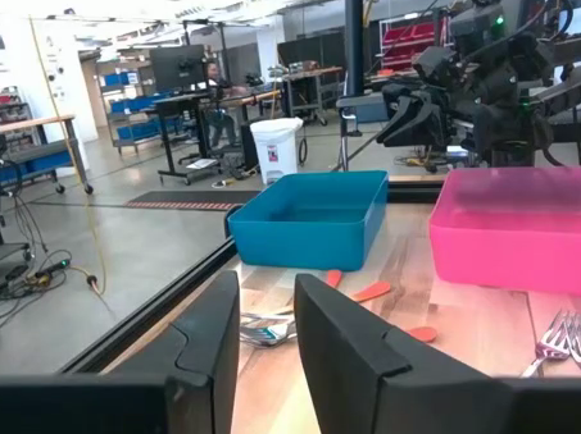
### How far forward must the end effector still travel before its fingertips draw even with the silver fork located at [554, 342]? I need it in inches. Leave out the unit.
7.6

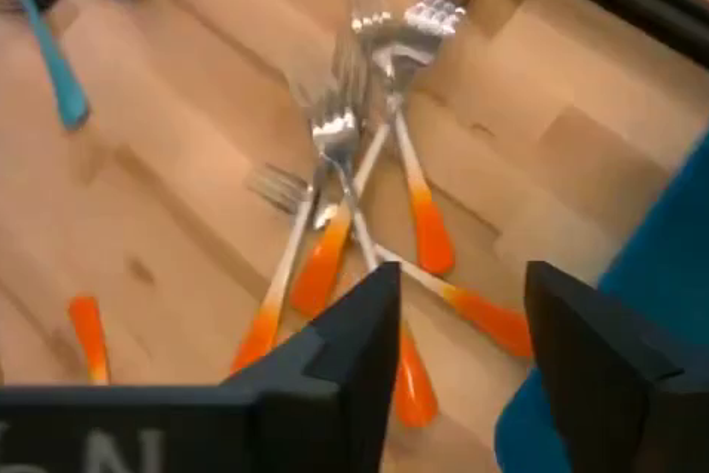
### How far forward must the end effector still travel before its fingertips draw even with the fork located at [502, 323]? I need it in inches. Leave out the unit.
4.4

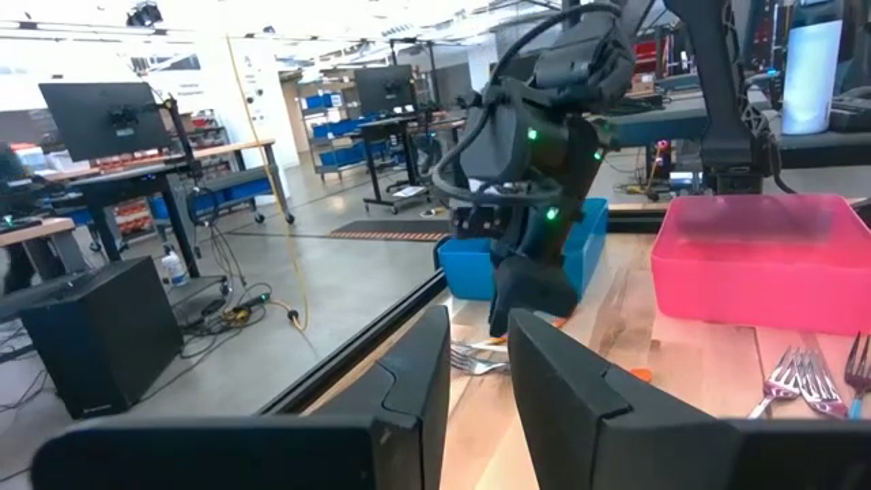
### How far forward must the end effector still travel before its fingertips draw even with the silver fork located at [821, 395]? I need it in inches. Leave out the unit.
6.8

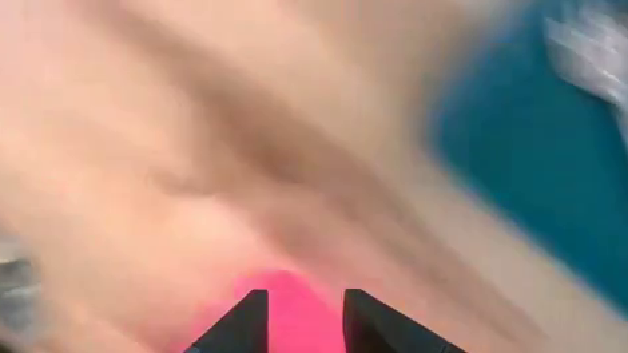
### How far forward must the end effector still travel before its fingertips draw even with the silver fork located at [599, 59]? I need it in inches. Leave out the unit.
4.2

